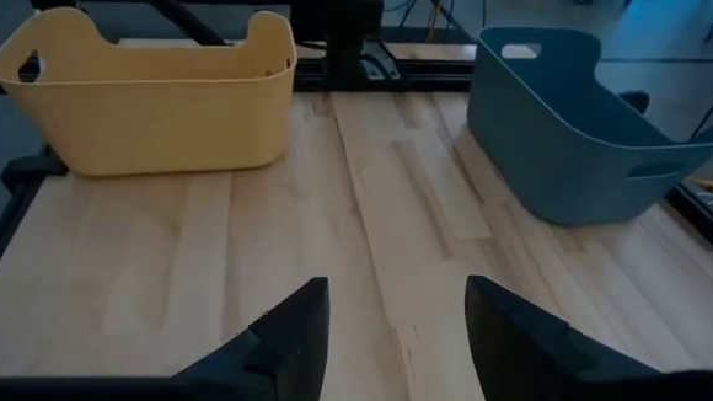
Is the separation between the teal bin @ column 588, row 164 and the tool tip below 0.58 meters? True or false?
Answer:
True
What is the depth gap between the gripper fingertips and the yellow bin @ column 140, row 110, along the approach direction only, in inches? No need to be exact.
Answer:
11 inches
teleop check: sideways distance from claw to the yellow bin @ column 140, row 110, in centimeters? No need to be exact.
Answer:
Left 21 centimeters
